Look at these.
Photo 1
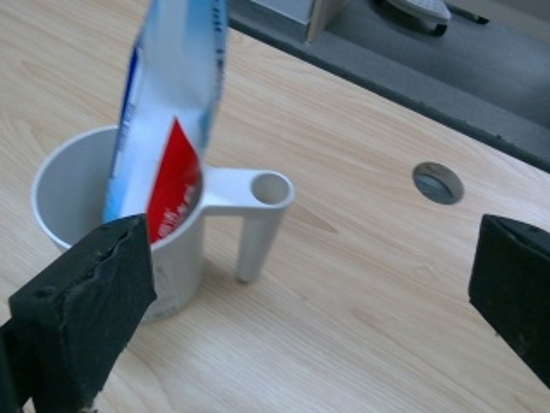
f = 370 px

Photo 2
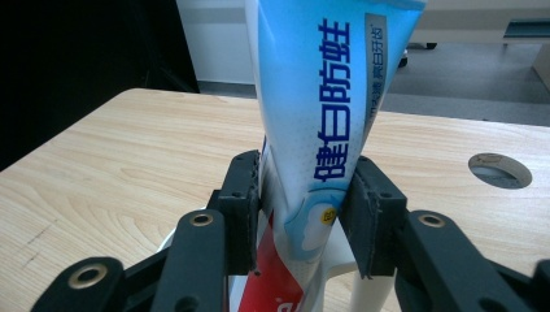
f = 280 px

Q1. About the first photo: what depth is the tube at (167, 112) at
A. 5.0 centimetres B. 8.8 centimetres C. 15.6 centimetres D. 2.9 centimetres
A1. C

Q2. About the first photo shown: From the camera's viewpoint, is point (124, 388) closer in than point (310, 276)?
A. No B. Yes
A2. B

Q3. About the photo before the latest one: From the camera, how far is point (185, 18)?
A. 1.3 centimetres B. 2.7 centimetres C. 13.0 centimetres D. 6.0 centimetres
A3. C

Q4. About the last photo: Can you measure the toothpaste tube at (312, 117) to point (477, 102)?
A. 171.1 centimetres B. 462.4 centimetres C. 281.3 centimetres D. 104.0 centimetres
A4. A

